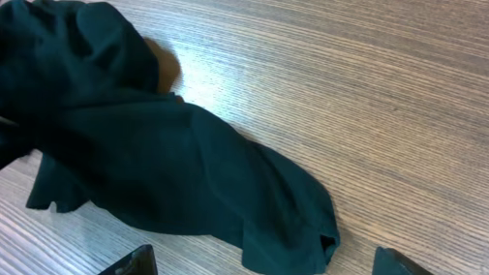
Q: What lateral offset do the fingertips have to make up to be aligned with the cloth at (146,157), in cm? No need to be exact. Number only. Positive means right.
A: -11
Q: Along the approach axis only, how far from the fingertips to the cloth at (146,157), in cm? No need to be exact. Number only.
A: 17
